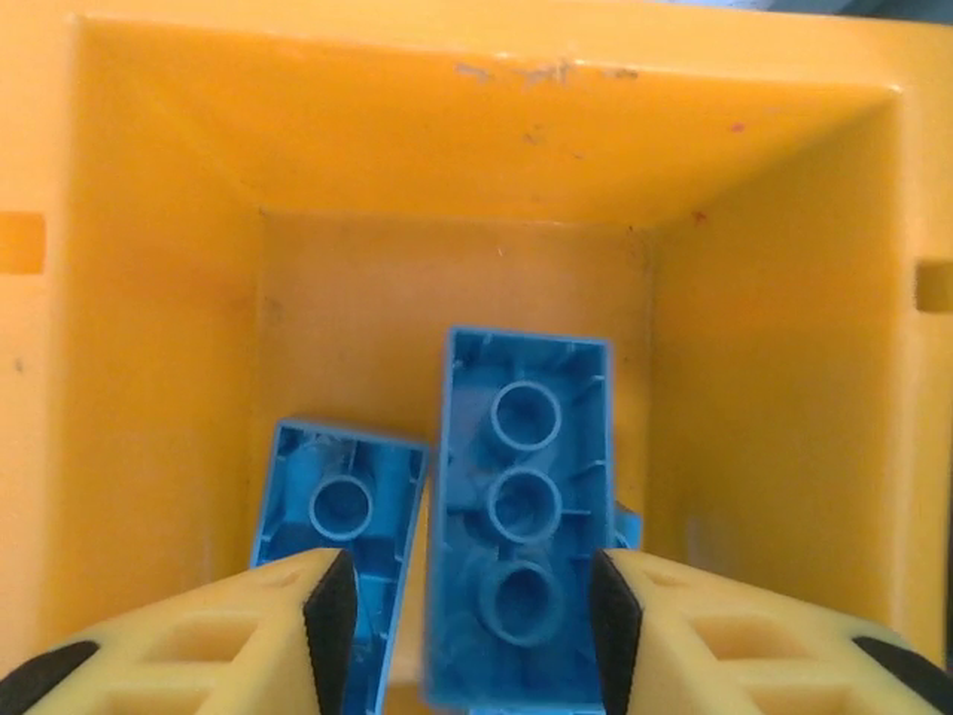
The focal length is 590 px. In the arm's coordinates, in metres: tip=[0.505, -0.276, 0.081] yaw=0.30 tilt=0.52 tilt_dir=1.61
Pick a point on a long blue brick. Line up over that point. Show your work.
Long blue brick: pixel (521, 507)
Where the gripper would land: (462, 558)
Gap right in the image: about 0.011 m
Gap up in the image: about 0.008 m
Image right, in the arm's axes = (cos(yaw), sin(yaw)) = (cos(0.30), sin(0.30)) = (0.955, 0.296)
Image up, in the arm's axes = (-sin(yaw), cos(yaw)) = (-0.296, 0.955)
Move = gap right * image right + gap up * image up = 0.011 * (0.955, 0.296) + 0.008 * (-0.296, 0.955) = (0.008, 0.011) m
Goal = tip + move = (0.505, -0.276) + (0.008, 0.011) = (0.513, -0.265) m
Distance to move = sqrt(0.008^2 + 0.011^2) = 0.014 m
Lined up already (within 0.02 m)? 0.014 < 0.02, so yes
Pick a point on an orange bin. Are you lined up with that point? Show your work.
Orange bin: pixel (745, 373)
Where the gripper would land: (462, 558)
Gap right in the image: about 0.052 m
Gap up in the image: about 0.033 m
Image right, in the arm's axes = (cos(yaw), sin(yaw)) = (cos(0.30), sin(0.30)) = (0.955, 0.296)
Image up, in the arm's axes = (-sin(yaw), cos(yaw)) = (-0.296, 0.955)
Move = gap right * image right + gap up * image up = 0.052 * (0.955, 0.296) + 0.033 * (-0.296, 0.955) = (0.040, 0.047) m
Goal = tip + move = (0.505, -0.276) + (0.040, 0.047) = (0.545, -0.229) m
Distance to move = sqrt(0.040^2 + 0.047^2) = 0.062 m
Lined up (within 0.02 m)? 0.062 >= 0.02, so no
